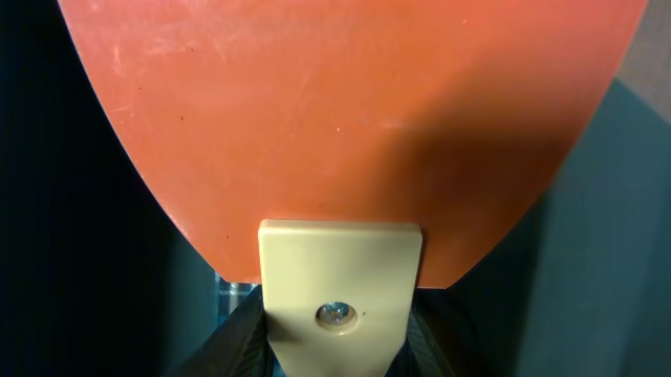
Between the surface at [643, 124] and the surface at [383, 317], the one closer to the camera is the surface at [383, 317].
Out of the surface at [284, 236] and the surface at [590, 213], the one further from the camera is the surface at [590, 213].
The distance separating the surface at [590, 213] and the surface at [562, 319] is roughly 3.0 inches.
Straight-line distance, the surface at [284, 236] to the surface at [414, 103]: 1.3 inches.
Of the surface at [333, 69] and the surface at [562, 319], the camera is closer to the surface at [333, 69].
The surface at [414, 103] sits 2.3 inches from the camera.
